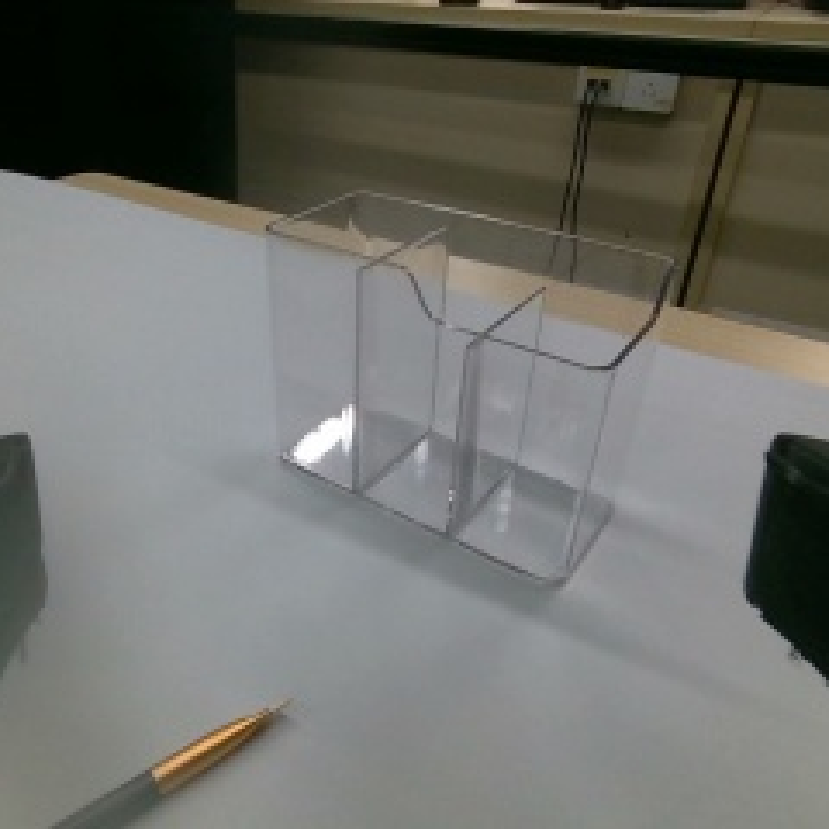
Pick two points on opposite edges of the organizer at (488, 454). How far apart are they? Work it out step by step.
True span ≈ 11.6 cm
Opposite edges: (404, 517), (480, 216)
Span in pixels = √((480 − 404)² + (517 − 216)²) = 310 px
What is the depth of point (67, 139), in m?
1.36
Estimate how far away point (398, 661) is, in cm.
23.1
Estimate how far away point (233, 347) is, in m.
0.41
